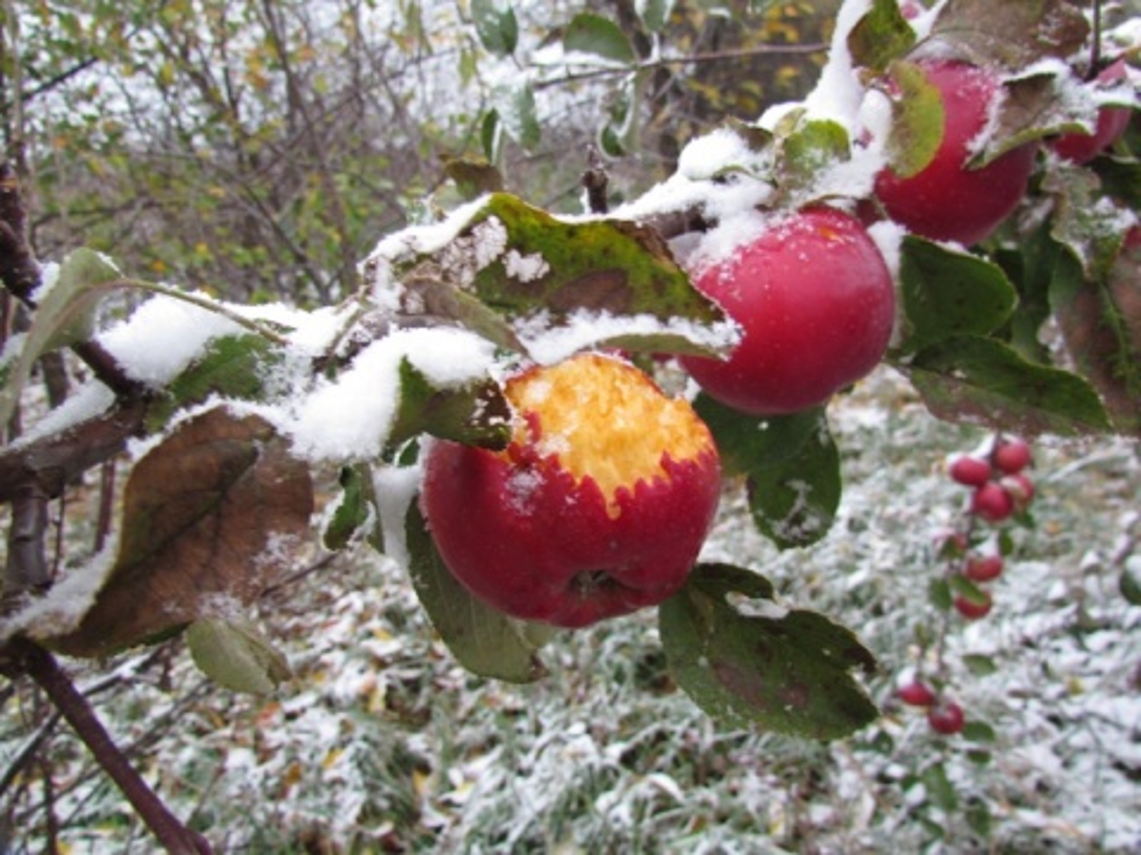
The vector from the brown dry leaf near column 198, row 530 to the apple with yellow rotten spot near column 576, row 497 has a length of 4 in.
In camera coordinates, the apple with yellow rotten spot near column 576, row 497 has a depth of 13 in.
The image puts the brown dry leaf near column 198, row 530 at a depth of 12 in.
